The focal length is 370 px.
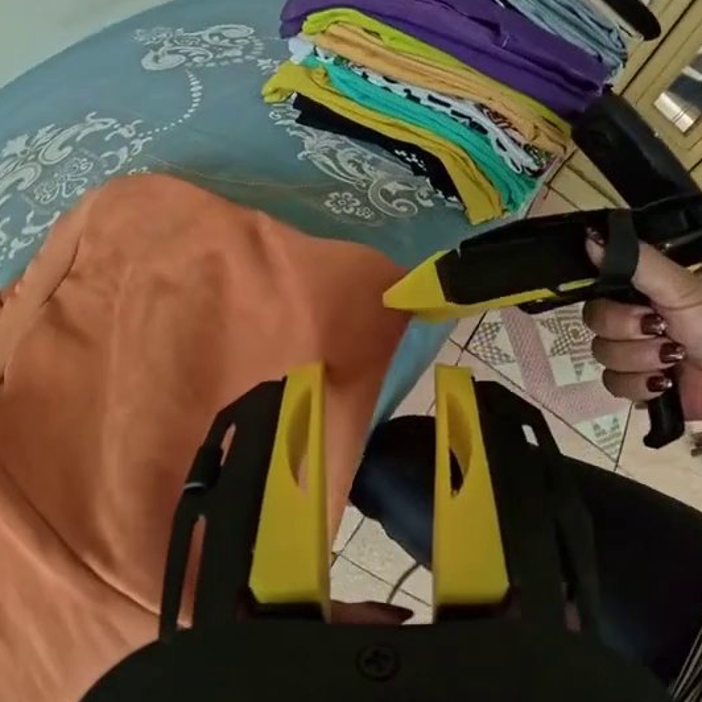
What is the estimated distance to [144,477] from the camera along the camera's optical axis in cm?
23.8

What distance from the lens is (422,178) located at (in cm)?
50.0

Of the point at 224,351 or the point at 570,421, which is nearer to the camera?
the point at 224,351

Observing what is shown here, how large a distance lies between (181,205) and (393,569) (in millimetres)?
927

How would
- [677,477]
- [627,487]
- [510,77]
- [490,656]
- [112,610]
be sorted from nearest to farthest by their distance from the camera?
1. [490,656]
2. [112,610]
3. [627,487]
4. [510,77]
5. [677,477]

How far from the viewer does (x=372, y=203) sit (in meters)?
0.47

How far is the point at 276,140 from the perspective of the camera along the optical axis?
1.632 ft

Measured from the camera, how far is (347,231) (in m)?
0.44

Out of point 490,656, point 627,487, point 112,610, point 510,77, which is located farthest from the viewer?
point 510,77

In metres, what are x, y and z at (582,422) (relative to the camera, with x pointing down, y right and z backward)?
(0.243, 0.813, -1.125)

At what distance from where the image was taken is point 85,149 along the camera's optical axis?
452mm

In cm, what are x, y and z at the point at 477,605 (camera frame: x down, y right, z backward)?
(4.7, 2.3, -5.5)

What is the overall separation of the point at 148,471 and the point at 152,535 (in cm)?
4.7

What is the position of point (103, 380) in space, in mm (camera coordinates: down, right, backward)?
(22, -220, -288)

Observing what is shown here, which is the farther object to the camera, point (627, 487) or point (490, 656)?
point (627, 487)

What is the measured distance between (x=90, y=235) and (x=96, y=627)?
0.37m

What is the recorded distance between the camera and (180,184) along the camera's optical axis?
0.36 metres

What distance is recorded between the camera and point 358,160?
500mm

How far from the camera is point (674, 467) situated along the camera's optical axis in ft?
3.71

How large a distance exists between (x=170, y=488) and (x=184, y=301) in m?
0.16

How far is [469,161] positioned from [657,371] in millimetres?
385

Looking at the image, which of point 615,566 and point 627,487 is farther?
point 627,487

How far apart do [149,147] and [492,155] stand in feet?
1.59
